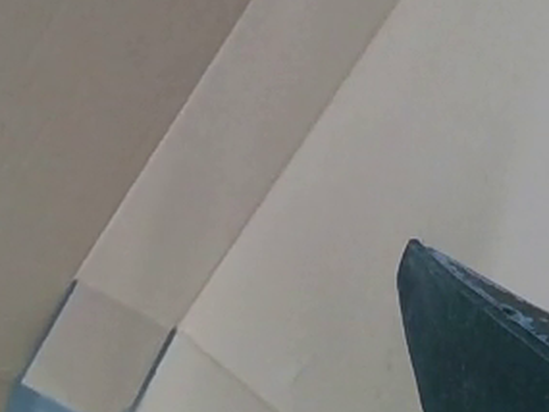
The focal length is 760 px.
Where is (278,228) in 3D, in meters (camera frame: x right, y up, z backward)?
(0.001, -0.011, -0.376)

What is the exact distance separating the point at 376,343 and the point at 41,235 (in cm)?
16.8

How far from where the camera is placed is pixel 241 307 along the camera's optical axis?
0.38m

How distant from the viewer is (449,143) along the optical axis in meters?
0.36

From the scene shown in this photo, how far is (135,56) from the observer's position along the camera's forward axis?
331mm

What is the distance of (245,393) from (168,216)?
0.345ft

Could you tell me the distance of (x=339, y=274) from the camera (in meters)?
0.37

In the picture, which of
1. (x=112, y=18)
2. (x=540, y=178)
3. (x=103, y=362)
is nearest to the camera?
(x=112, y=18)

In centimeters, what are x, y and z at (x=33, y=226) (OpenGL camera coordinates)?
(-11.4, -1.0, -34.9)

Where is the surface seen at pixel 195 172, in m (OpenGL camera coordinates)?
(-0.039, 0.017, -0.368)

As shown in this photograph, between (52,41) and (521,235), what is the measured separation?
225 millimetres

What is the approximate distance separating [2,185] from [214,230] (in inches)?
4.18

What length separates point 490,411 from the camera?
112 millimetres

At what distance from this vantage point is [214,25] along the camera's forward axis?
0.34 meters

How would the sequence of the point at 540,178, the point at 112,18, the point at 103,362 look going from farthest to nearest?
the point at 103,362 → the point at 540,178 → the point at 112,18

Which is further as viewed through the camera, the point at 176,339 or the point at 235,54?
the point at 176,339

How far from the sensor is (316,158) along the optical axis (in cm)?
37.0

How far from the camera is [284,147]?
1.213 ft

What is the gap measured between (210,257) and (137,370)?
0.233 ft

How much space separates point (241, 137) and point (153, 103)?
4.6cm

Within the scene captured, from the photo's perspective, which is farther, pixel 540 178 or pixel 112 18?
pixel 540 178

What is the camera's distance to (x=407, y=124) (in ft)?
1.18
